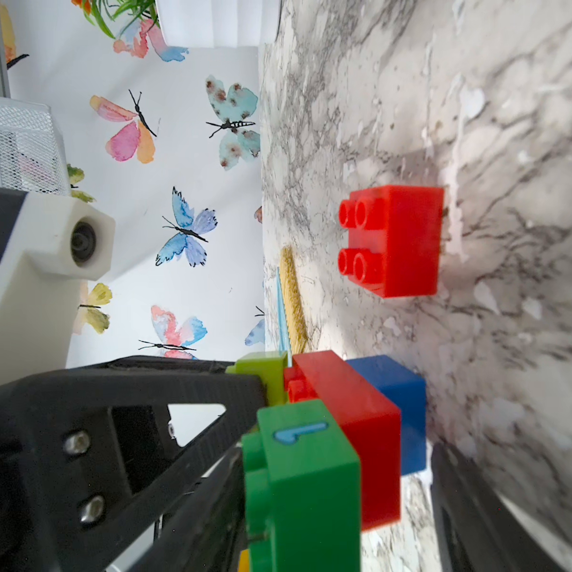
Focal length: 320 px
Is the target, the blue brick at (400, 384), left or right of where the fingers are? Answer in a sentence. -> In this image, the blue brick at (400, 384) sits on the gripper's right.
How far are the pincers' tips from the green brick at (301, 463)? I need it in centimetres. Answer in a sentence. -> The gap between the jaw tips and the green brick at (301, 463) is about 3.2 cm.
